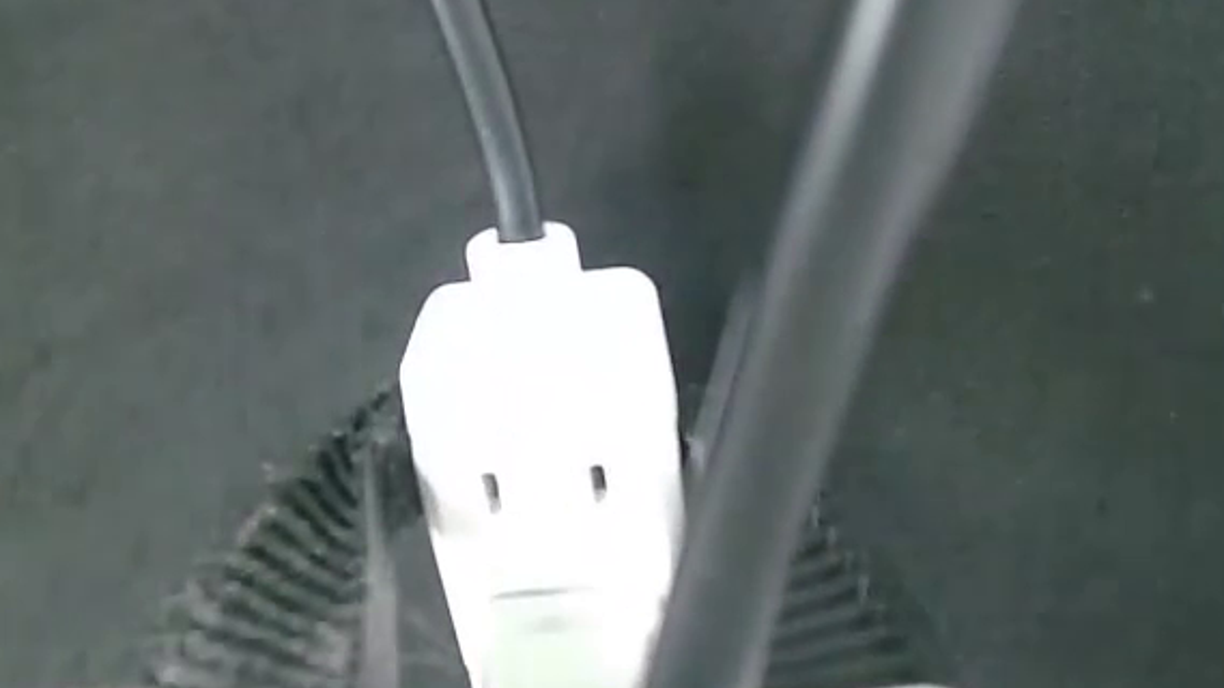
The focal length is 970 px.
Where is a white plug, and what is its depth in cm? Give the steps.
Pixel: (538, 373)
Endpoints: (433, 538), (680, 500)
Apparent span = √((680 − 433)² + (538 − 500)²) = 250 px
Actual span ≈ 2.9 cm
Distance = focal length × actual span ÷ apparent span = 970 × 2.9 ÷ 250 = 11.3 cm
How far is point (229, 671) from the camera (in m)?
0.083
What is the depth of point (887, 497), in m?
0.153
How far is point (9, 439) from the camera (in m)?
0.160
